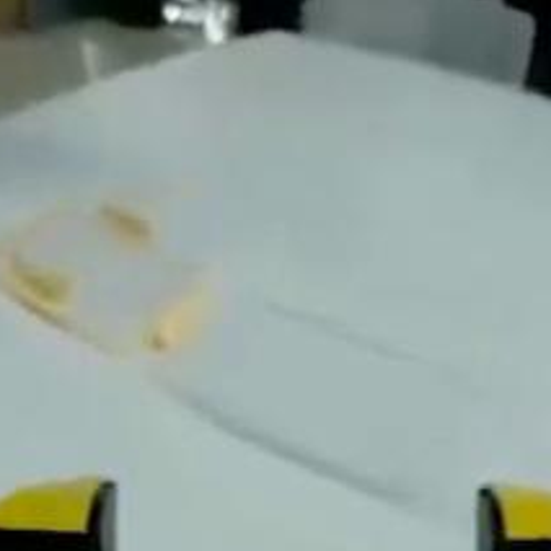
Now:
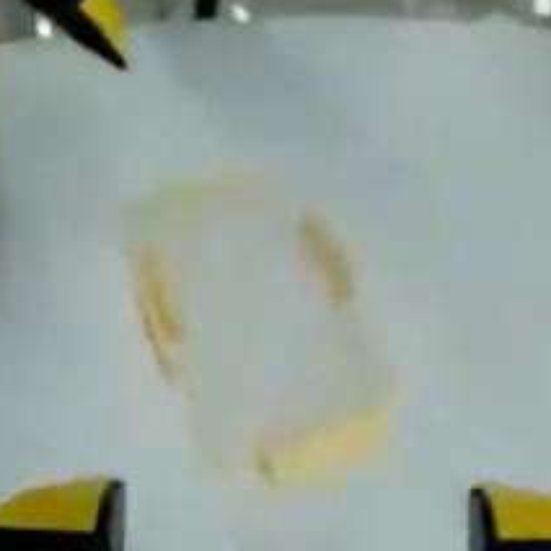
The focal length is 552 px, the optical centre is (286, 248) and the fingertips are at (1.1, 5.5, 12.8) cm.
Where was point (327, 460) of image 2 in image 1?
[188, 325]
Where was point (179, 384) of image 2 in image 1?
[72, 327]
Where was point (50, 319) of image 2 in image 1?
out of view
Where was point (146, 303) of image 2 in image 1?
[24, 293]
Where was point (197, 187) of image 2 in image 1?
[15, 229]
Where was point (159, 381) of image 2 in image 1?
[58, 333]
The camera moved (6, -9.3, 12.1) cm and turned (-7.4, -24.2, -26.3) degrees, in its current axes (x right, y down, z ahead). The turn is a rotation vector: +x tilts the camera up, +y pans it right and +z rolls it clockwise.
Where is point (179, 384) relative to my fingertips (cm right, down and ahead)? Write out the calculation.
Same point in image 1: (72, 327)
Lens distortion: large, but it mostly cancels out here
Without the rotation = (72, 327) rotated by (7.4, 24.2, 26.3) degrees = (312, 209)
Parallax in y = 209 − 384 = -175 px
Pixels from centre = 209 − 248 = -39 px
Depth = (focal length × move down − pixels from centre × move ahead) / parallax = (552 × (-9.3) − (-39) × 12.1) / (-175) = (-5133.6 − (-471.9)) / (-175) = -4661.7 / (-175) = 26.6 cm
Right of the camera ≈ -5.4 cm
Down from the camera ≈ 6.8 cm
From the fingertips = (right, down, depth) − fingertips = (-5.4, 6.8, 26.6) − (1.1, 5.5, 12.8) = (-6.5, 1.3, 13.8) cm
Between the fingers? no
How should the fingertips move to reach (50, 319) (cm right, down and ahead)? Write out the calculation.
Same point in image 1: out of view, so can't triangulate
Depth by eye ≈ 27.1 cm
Right of the camera ≈ -12.5 cm
Down from the camera ≈ 3.7 cm
From the fingertips = (right, down, depth) − fingertips = (-12.5, 3.7, 27.1) − (1.1, 5.5, 12.8) = (-13.6, -1.8, 14.3) cm
Between the fingers? no
